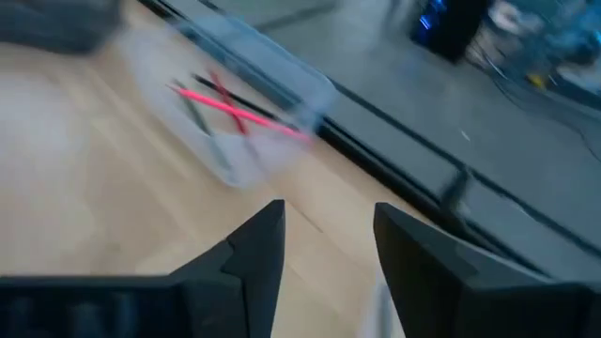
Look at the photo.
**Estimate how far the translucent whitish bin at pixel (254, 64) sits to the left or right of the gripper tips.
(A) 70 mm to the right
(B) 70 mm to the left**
(B) 70 mm to the left

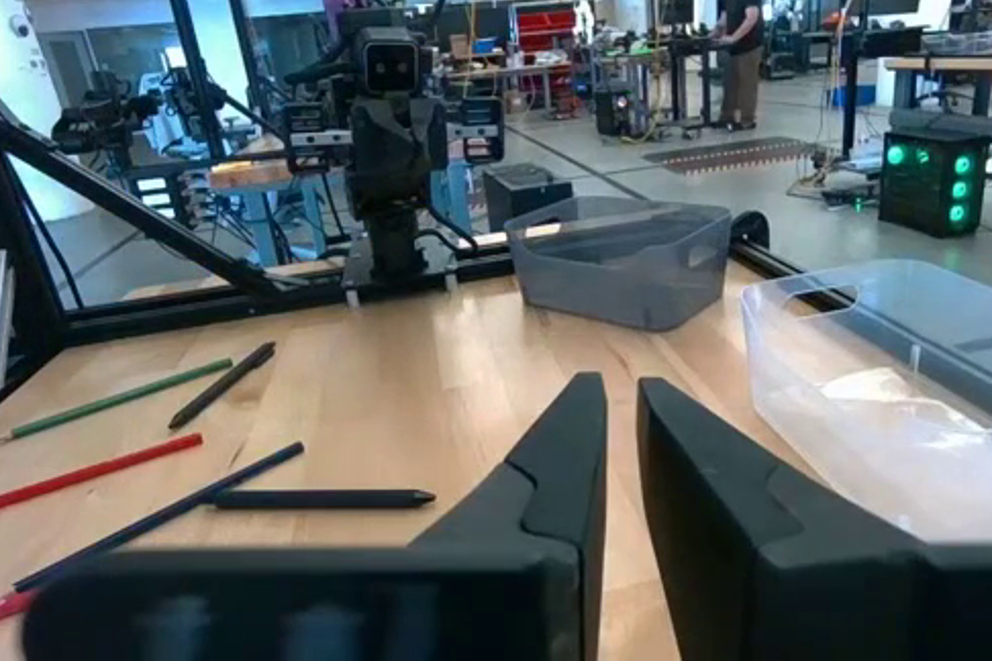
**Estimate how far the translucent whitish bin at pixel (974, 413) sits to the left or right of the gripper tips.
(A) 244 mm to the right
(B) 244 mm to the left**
(A) 244 mm to the right

